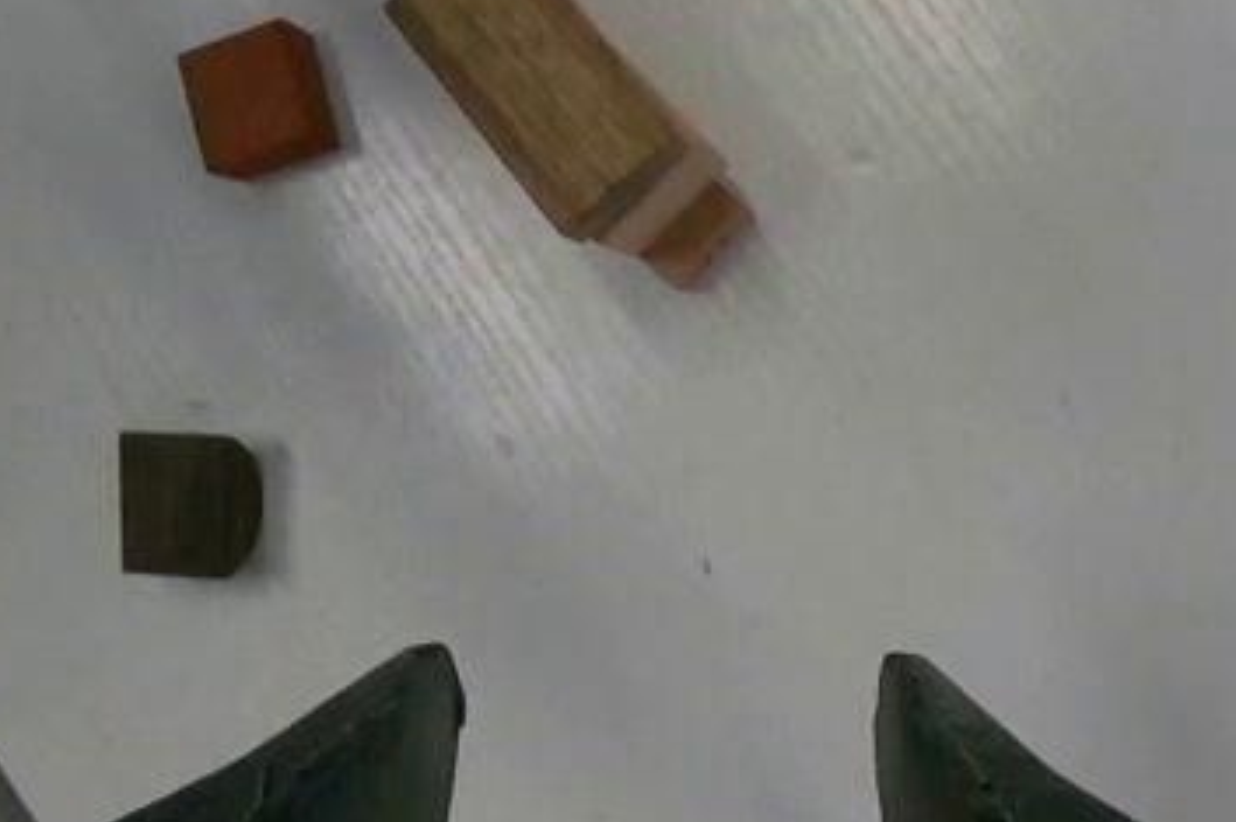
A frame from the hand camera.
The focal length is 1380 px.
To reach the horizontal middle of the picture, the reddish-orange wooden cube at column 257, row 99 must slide right.
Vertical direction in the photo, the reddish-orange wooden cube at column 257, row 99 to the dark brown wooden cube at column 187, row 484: down.
